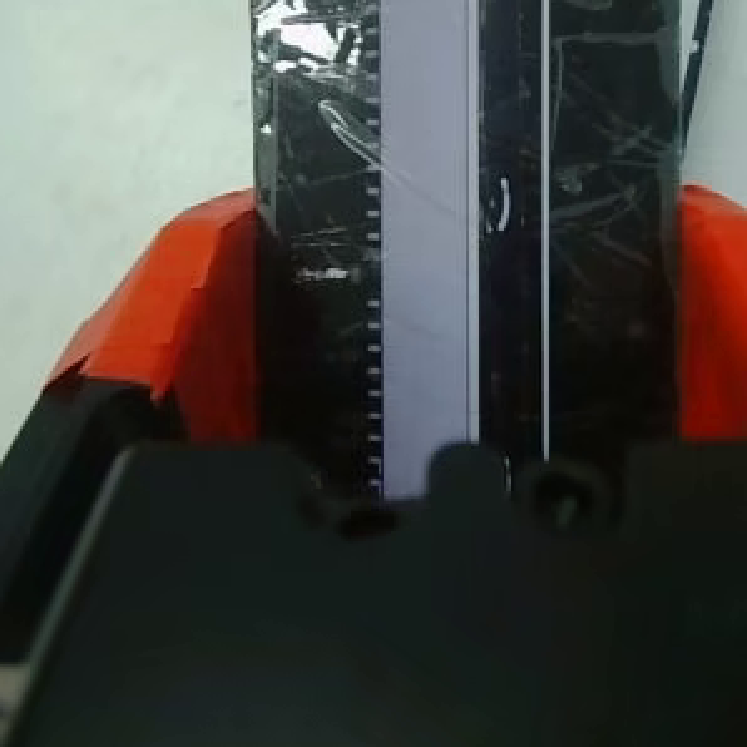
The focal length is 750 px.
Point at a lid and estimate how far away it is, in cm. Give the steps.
Location: (470, 126)
Edges: (256, 125), (679, 118)
Size in the image = √((679 - 256)² + (125 - 118)²) = 423 px
True size ≈ 6.1 cm
Depth = focal length · true size / size in the image = 750 · 6.1 / 423 = 10.8 cm
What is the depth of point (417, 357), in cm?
10.8
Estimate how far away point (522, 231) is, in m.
0.107
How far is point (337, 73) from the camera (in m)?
0.109
